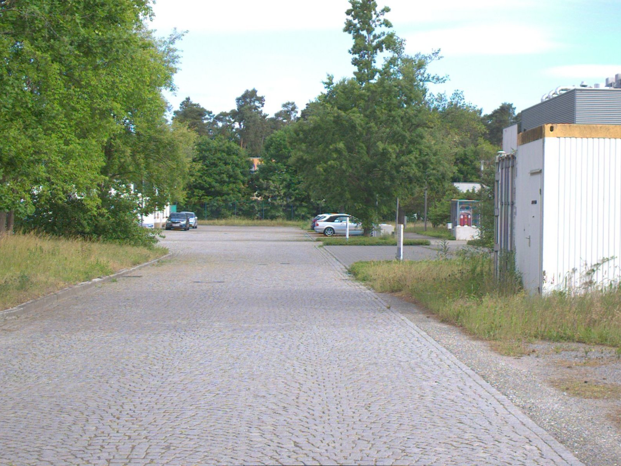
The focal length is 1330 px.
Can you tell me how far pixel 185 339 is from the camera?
16.4 meters

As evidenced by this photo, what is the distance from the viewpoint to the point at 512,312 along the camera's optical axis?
17.7 metres

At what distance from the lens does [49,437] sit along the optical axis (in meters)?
9.05

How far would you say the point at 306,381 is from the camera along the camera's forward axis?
1208cm

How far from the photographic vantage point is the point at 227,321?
19.0 m

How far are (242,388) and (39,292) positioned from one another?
38.4ft

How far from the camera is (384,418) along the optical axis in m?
10.0

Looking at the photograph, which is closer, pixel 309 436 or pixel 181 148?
pixel 309 436

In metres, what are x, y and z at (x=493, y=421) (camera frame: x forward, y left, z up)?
(9.92, -1.36, -1.39)

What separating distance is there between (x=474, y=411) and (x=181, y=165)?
37185mm

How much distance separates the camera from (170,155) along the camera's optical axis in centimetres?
4715

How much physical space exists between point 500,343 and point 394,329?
2080 mm

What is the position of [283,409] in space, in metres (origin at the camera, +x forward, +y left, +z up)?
(10.35, 0.21, -1.36)

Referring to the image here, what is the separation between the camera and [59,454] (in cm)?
849

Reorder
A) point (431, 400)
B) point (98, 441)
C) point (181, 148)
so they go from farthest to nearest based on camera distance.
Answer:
1. point (181, 148)
2. point (431, 400)
3. point (98, 441)

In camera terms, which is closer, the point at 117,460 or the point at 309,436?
the point at 117,460

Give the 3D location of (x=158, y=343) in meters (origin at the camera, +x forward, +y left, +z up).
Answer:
(15.81, 1.81, -1.31)

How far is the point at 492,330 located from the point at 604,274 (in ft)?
10.2

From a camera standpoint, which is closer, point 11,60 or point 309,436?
point 309,436

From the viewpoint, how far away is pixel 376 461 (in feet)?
27.0

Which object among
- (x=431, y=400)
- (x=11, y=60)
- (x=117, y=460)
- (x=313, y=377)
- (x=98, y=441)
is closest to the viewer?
(x=117, y=460)

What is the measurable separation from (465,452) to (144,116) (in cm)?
3115

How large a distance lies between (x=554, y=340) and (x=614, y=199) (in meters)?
3.77
